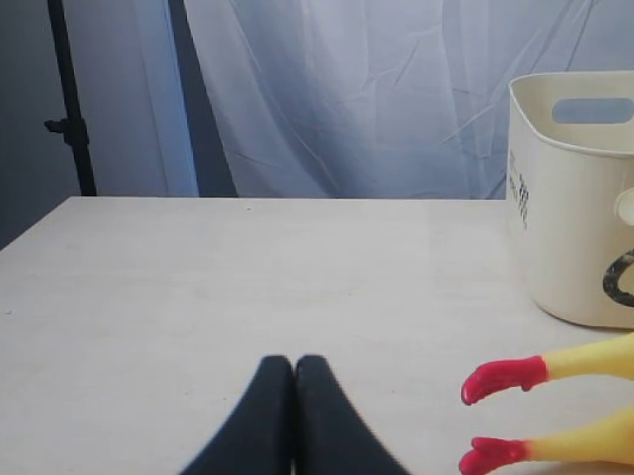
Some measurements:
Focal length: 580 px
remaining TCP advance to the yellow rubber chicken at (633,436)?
15.9 cm
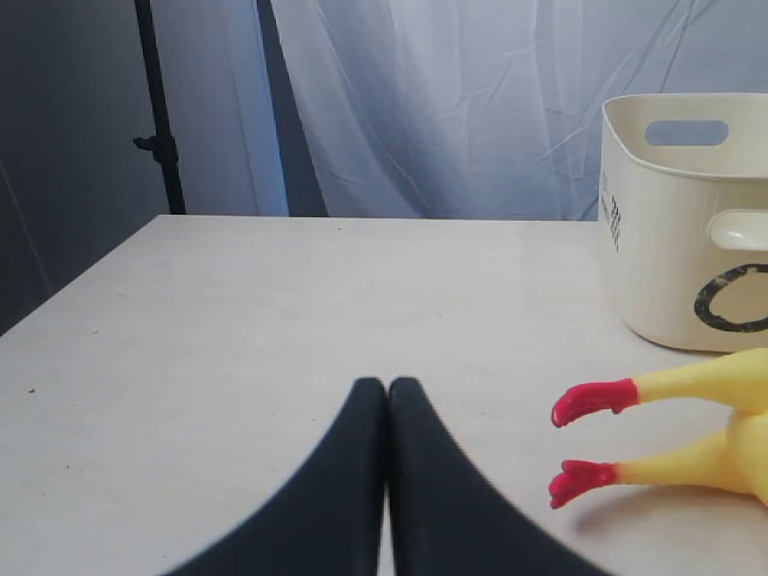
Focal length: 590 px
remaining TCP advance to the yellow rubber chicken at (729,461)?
15.8 cm
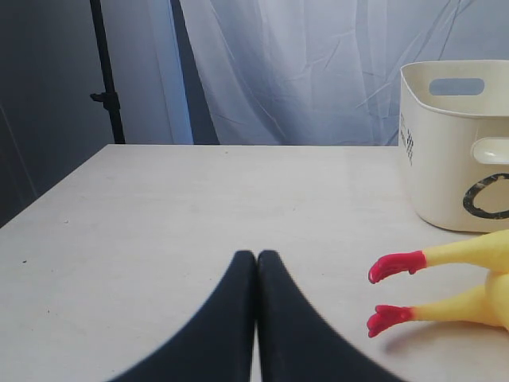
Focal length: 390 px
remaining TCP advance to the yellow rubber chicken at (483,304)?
15.9 cm
